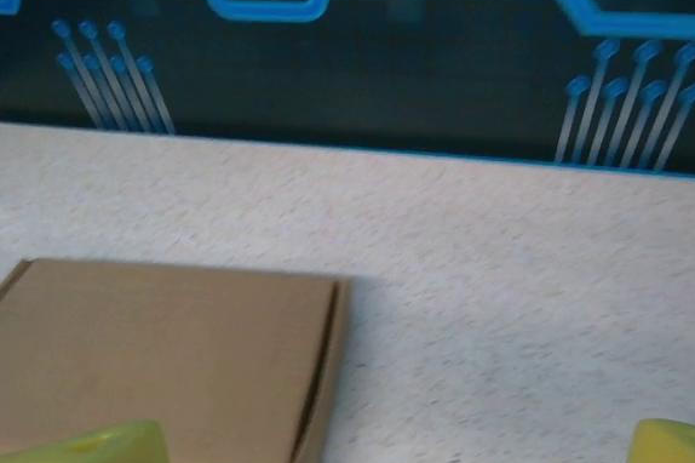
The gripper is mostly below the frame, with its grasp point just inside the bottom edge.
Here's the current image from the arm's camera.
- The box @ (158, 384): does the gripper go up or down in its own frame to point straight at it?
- Go down.
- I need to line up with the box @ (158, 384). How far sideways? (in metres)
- I'd say 0.157 metres to the left.
